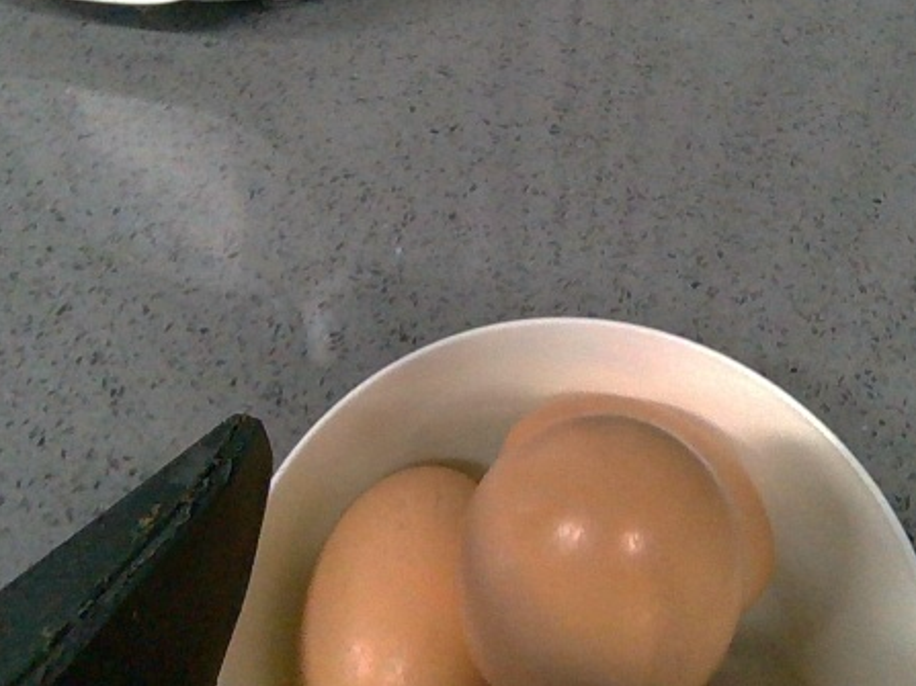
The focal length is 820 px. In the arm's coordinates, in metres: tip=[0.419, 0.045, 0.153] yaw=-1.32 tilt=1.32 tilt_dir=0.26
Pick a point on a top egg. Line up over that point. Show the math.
Top egg: at (580, 594)
Where the gripper would land: (584, 469)
Offset right in the image ≈ 0.000 m
Offset up in the image ≈ -0.012 m
Image right, in the arm's axes = (cos(yaw), sin(yaw)) = (cos(-1.32), sin(-1.32)) = (0.248, -0.969)
Image up, in the arm's axes = (-sin(yaw), cos(yaw)) = (0.969, 0.248)
Move = offset right × image right + offset up × image up = 0.000 × (0.248, -0.969) + (-0.012) × (0.969, 0.248) = (-0.012, -0.003) m
Target = tip + move = (0.419, 0.045) + (-0.012, -0.003) = (0.407, 0.042) m
Length of the move = √((-0.012)² + (-0.003)²) = 0.012 m
Already lined up (within 0.02 m)? 0.012 < 0.02, so yes
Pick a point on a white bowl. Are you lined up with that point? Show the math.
White bowl: at (460, 379)
Where the gripper would land: (584, 469)
Offset right in the image ≈ -0.022 m
Offset up in the image ≈ 0.045 m
Image right, in the arm's axes = (cos(yaw), sin(yaw)) = (cos(-1.32), sin(-1.32)) = (0.248, -0.969)
Image up, in the arm's axes = (-sin(yaw), cos(yaw)) = (0.969, 0.248)
Move = offset right × image right + offset up × image up = -0.022 × (0.248, -0.969) + 0.045 × (0.969, 0.248) = (0.038, 0.032) m
Target = tip + move = (0.419, 0.045) + (0.038, 0.032) = (0.457, 0.077) m
Length of the move = √(0.038² + 0.032²) = 0.050 m
Lined up (within 0.02 m)? 0.050 ≥ 0.02, so no
